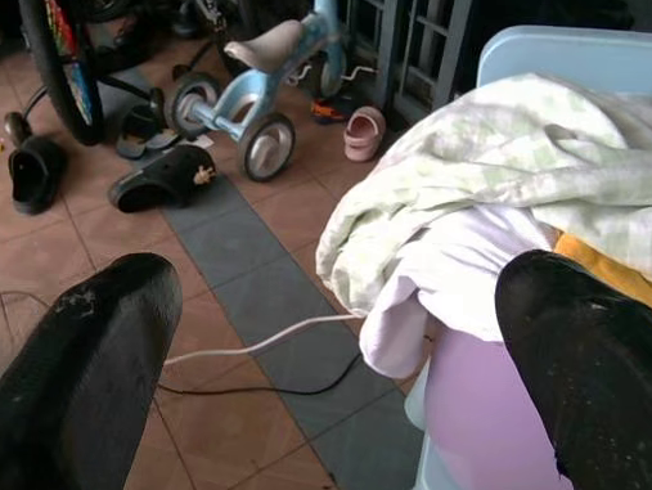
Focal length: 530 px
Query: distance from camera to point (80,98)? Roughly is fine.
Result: 135 cm
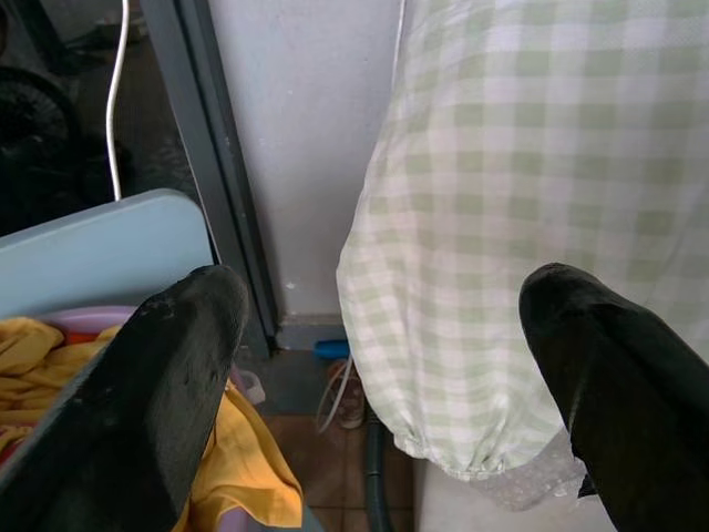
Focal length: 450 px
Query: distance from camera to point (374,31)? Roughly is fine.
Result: 70 cm
